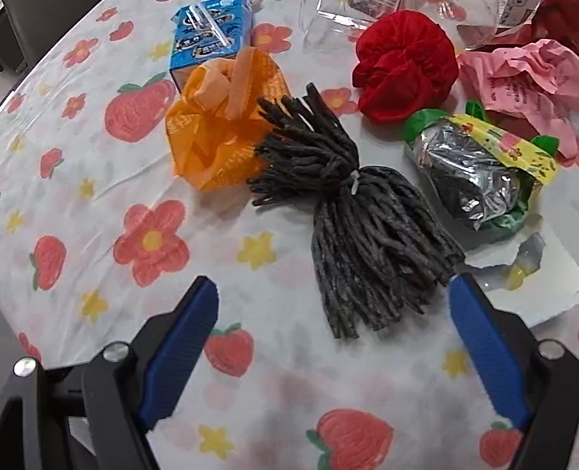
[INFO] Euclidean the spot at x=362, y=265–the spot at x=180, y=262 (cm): 13
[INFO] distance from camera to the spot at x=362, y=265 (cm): 20
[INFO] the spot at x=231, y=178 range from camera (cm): 23
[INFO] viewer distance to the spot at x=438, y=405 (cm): 19
